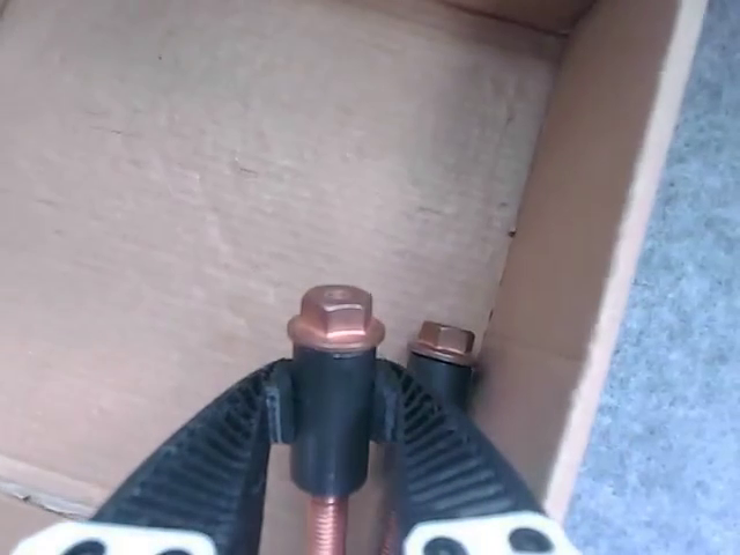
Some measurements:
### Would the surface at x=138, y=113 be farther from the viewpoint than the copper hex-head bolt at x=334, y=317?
yes

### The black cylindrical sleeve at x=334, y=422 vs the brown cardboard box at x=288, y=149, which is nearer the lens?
black cylindrical sleeve

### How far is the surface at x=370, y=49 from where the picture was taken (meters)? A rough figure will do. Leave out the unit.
0.17

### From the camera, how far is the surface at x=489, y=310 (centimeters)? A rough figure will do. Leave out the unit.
16

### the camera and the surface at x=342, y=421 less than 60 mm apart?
no

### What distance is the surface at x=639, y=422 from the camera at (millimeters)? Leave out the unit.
160

